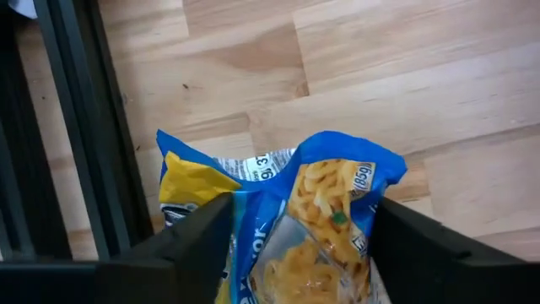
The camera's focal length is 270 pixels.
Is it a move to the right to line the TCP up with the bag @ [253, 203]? no
